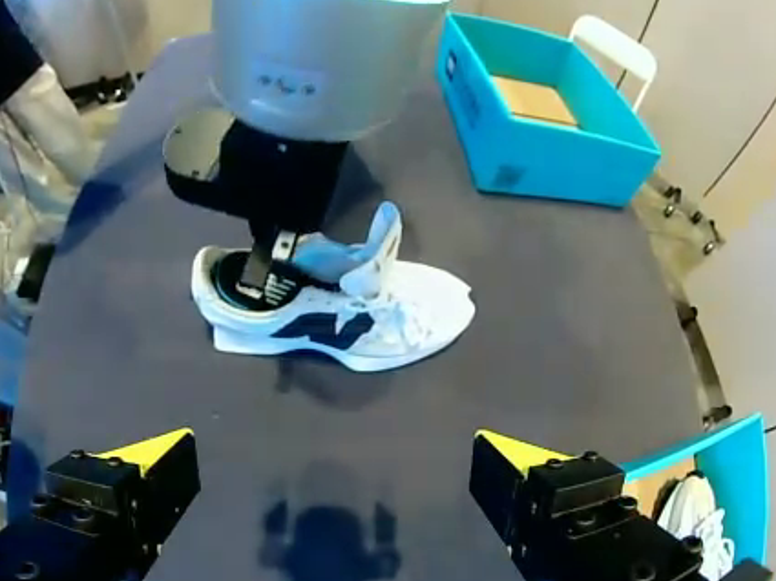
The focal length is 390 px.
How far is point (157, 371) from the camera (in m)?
0.401
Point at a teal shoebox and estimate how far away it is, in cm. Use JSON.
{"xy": [596, 159], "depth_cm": 44.1}
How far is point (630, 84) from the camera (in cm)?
134.8
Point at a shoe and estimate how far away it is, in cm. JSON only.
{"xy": [393, 313], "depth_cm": 36.5}
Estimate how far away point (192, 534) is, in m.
0.322
